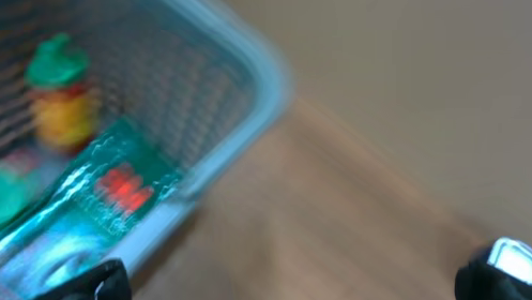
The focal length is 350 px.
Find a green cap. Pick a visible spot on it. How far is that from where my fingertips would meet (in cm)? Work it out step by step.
Where the fingertips would meet: at (295, 277), depth: about 9.5 cm
Green cap: at (58, 64), depth: about 34.9 cm
Forward = object depth - fingertip depth = 34.9 - 9.5 = 25.4 cm
Right of the fingertips: about -24.3 cm
Down from the fingertips: about -12.5 cm
Distance = sqrt(forward^2 + right^2 + down^2) = sqrt(25.4^2 + (-24.3)^2 + (-12.5)^2) = 37.3 cm
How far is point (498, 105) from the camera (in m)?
0.534
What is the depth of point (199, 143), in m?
0.440
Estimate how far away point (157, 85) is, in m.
0.417
